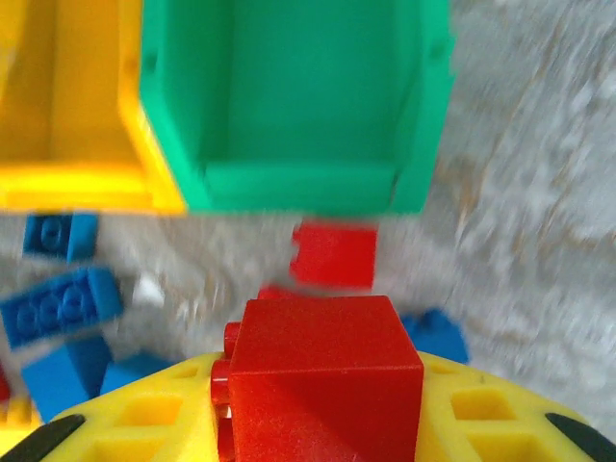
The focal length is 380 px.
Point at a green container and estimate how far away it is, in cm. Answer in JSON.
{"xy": [285, 105], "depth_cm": 22.1}
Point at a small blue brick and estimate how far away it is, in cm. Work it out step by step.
Location: (80, 298)
Opposite edges: (51, 278), (68, 332)
Apparent size = sqrt((68 - 51)^2 + (332 - 278)^2) = 57 px
True size: about 3.4 cm
Depth = focal length * true size / apparent size = 380 * 3.4 / 57 = 22.7 cm
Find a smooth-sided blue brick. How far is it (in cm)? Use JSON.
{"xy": [54, 236], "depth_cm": 22.4}
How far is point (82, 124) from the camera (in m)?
0.238
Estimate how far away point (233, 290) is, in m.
0.227
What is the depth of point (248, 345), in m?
0.078
